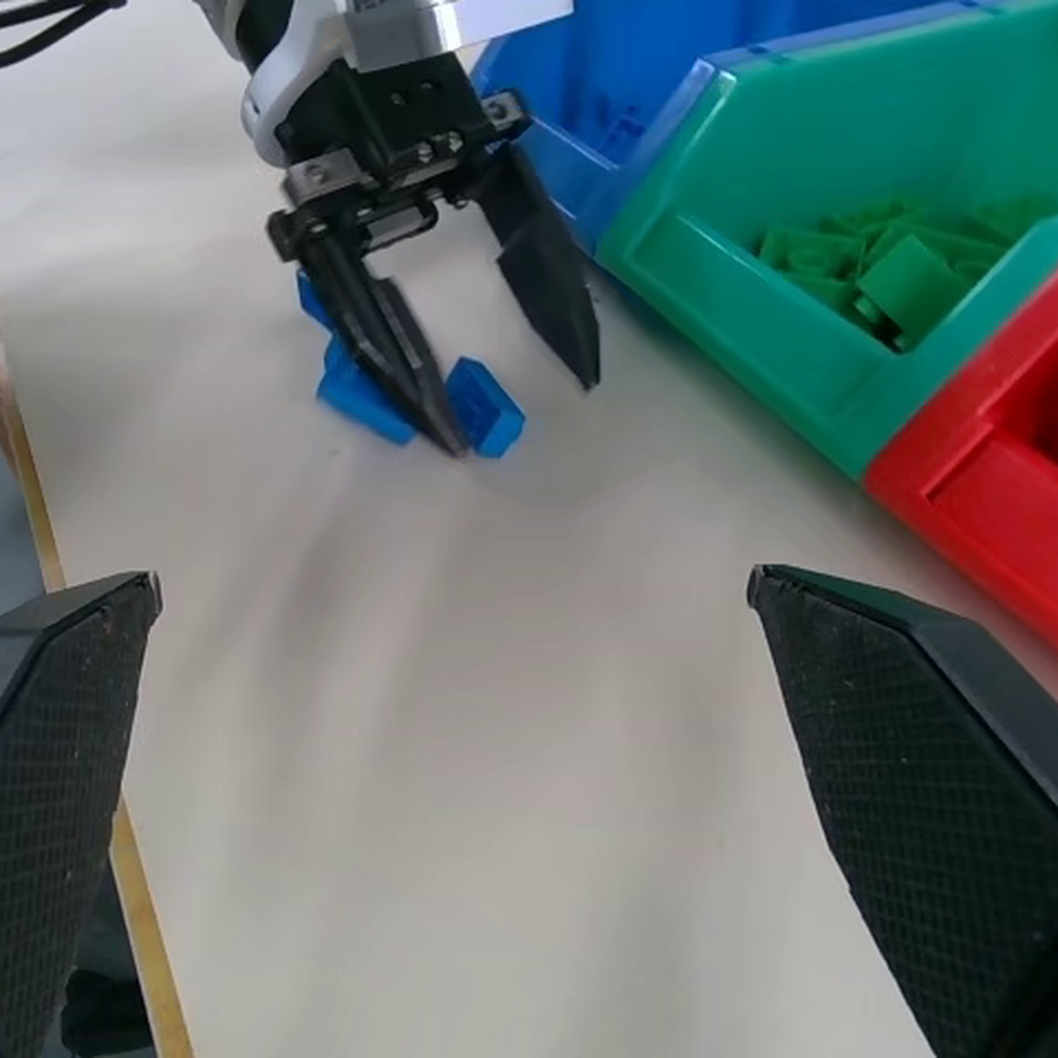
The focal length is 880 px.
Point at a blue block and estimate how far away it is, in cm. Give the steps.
Location: (490, 419)
Endpoints: (462, 424), (503, 391)
Size in the image = sqrt((503 - 462)^2 + (424 - 391)^2) = 53 px
Physical size ≈ 1.5 cm
Depth = focal length * physical size / size in the image = 880 * 1.5 / 53 = 24.9 cm
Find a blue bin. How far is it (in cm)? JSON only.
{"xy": [609, 78], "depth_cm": 35.9}
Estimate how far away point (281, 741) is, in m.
0.195
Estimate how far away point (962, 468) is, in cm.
19.5
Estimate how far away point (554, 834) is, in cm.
17.6
